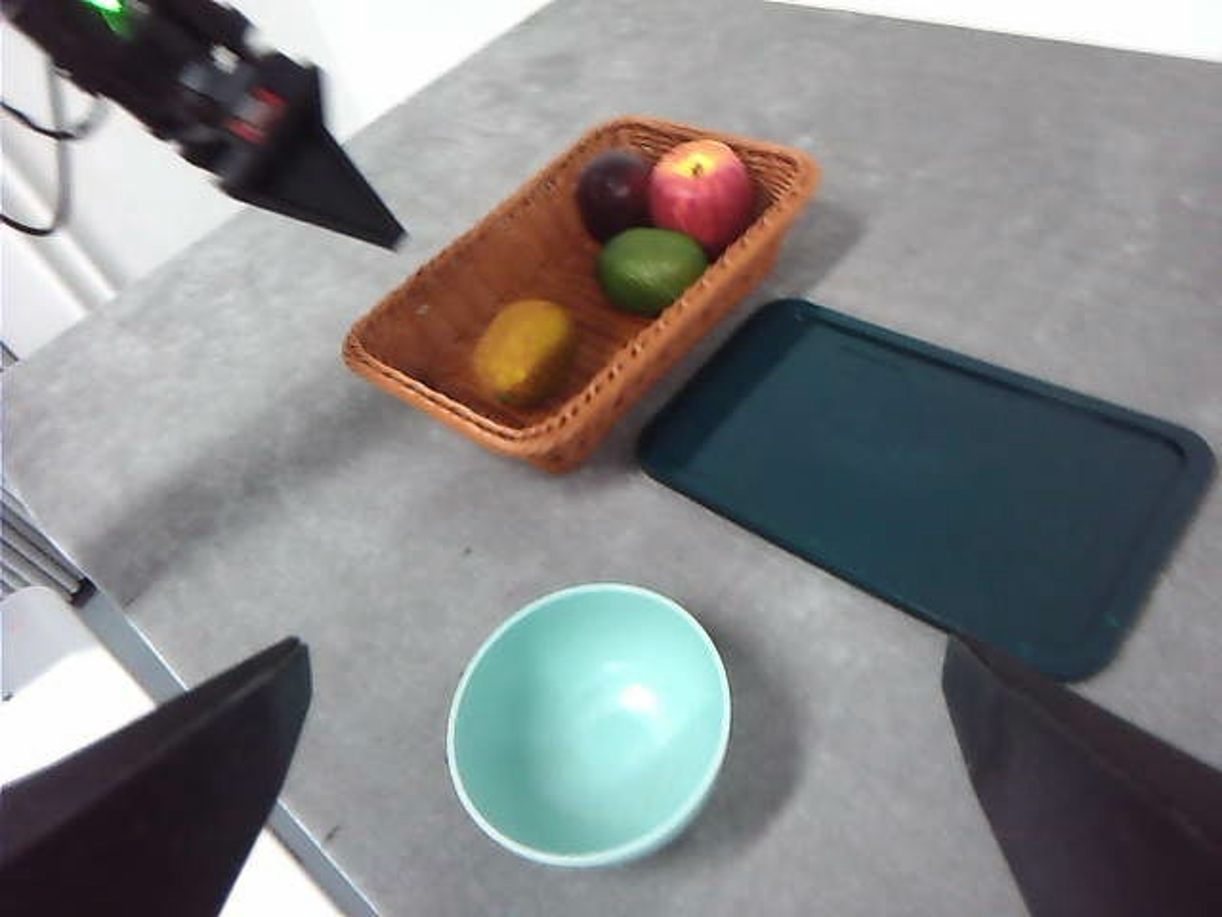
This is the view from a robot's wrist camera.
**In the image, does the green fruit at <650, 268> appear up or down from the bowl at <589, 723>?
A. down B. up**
B.

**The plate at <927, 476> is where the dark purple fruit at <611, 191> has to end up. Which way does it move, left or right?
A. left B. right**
B.

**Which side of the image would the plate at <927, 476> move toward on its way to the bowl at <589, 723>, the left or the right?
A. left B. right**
A.

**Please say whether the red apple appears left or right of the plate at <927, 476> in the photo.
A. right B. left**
B.

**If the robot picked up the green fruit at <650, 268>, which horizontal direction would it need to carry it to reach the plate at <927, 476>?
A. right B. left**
A.

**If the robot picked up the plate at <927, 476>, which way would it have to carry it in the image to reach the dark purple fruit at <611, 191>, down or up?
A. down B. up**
B.

